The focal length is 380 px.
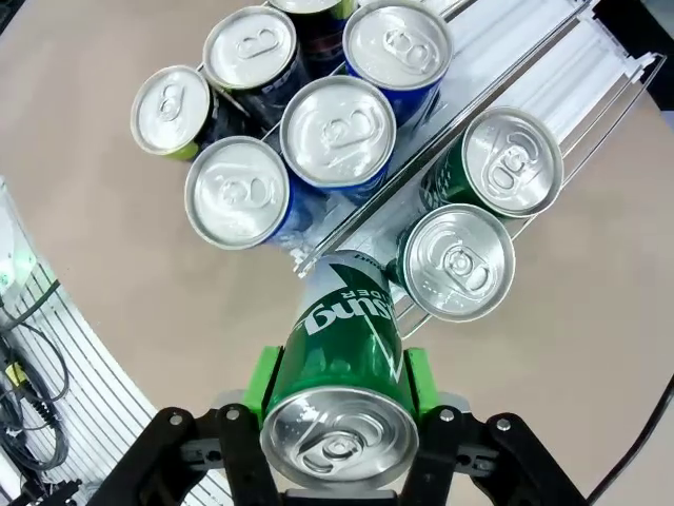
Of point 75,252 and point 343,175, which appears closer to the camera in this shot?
point 343,175

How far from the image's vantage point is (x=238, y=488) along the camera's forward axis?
75 mm

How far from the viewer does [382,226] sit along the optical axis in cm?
29.7

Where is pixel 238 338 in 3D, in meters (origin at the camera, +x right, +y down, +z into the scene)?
(-0.087, 0.068, 0.325)

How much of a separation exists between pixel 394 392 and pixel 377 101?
123 millimetres

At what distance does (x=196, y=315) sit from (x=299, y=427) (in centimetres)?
25.6

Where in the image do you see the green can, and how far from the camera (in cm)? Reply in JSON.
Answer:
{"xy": [343, 348], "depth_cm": 11.2}

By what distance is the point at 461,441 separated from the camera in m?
0.09

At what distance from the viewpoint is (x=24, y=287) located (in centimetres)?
50.0

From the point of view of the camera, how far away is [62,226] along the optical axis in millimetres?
335

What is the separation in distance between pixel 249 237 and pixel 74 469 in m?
0.73

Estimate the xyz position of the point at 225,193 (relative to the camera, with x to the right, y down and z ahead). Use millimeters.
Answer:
(-51, -32, 168)

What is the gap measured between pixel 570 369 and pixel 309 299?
0.28 m

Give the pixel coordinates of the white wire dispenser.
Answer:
(548, 80)

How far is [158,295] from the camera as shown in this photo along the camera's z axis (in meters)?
0.33

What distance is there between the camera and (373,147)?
161 mm

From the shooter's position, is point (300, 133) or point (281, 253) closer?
point (300, 133)

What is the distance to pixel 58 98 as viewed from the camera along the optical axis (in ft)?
1.06

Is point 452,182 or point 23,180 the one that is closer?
point 452,182
